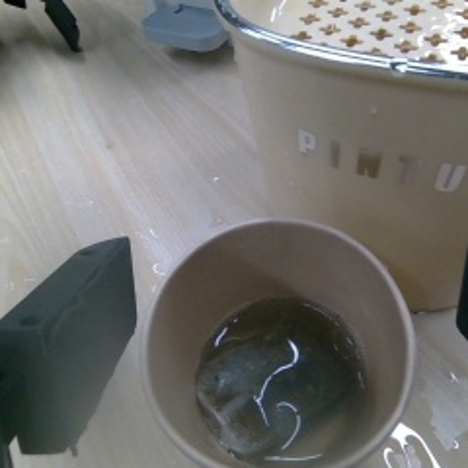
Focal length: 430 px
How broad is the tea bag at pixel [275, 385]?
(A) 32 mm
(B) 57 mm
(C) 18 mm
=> (B) 57 mm
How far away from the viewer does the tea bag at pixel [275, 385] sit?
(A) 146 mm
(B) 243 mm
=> (A) 146 mm
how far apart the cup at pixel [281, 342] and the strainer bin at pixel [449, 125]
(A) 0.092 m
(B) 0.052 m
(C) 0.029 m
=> (A) 0.092 m
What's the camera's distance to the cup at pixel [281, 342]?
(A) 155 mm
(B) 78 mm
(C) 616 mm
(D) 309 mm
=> (A) 155 mm
